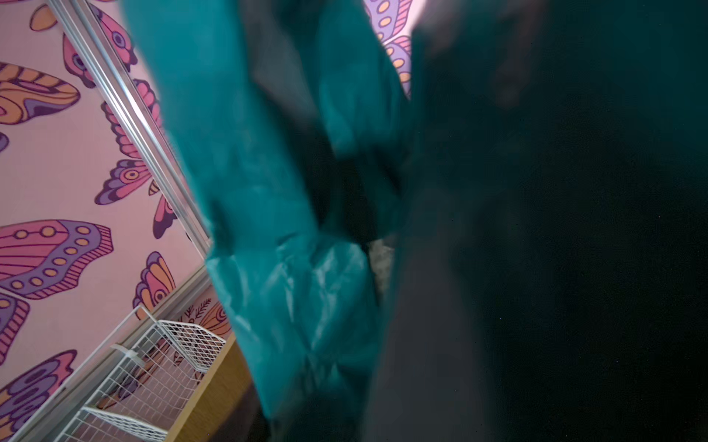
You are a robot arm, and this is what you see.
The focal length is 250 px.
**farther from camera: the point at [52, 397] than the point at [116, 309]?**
No.

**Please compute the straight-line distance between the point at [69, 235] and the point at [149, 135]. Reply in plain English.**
Just about 17.9 cm.

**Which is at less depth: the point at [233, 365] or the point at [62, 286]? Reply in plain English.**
Should be the point at [233, 365].

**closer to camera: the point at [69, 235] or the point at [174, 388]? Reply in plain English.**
Going with the point at [69, 235].

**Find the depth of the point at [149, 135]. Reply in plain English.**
It's 41.5 cm away.

